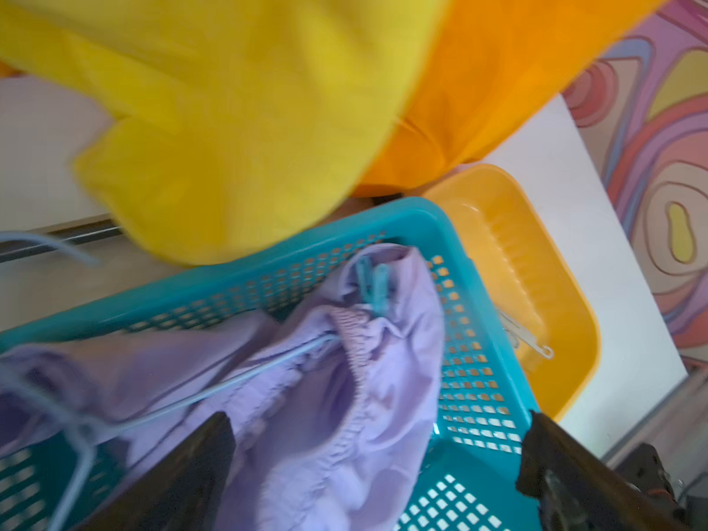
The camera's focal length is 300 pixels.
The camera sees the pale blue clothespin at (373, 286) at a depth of 241 millimeters.
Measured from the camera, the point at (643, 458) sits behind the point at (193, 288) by 188 millimeters.
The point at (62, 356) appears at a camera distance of 148 millimeters.
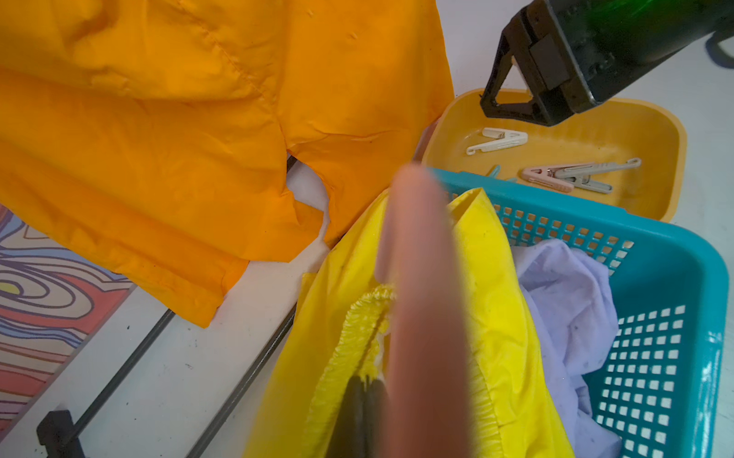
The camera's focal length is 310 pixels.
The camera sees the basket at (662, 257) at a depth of 245 millimeters.
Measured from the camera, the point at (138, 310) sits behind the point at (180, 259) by 105 millimeters.
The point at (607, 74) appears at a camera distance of 182 millimeters.
